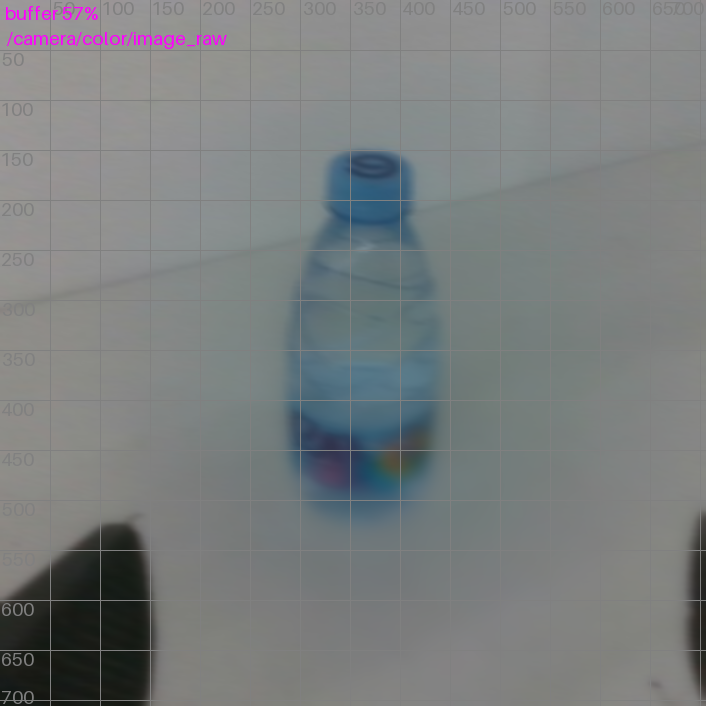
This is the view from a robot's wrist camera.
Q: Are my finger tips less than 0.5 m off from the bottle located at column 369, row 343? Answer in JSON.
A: {"value": true}
